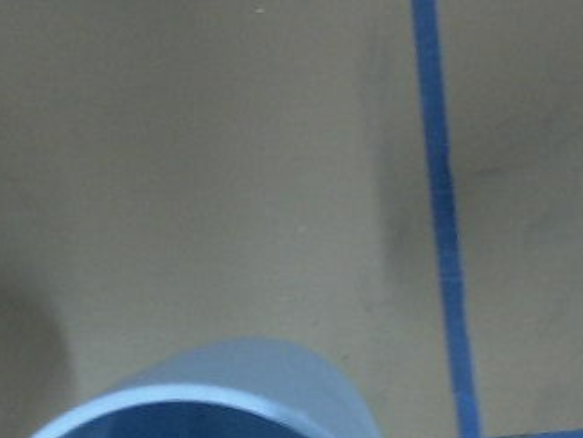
1. Please report the distance between the lens and point (x=253, y=69). Measure in mm.
350 millimeters.
2. Depth reading at point (x=542, y=105), in mm?
338 millimeters.
3. Determine whether point (x=375, y=381) is located at a distance greater than 200 millimeters from the camera. (yes/no)
Yes.
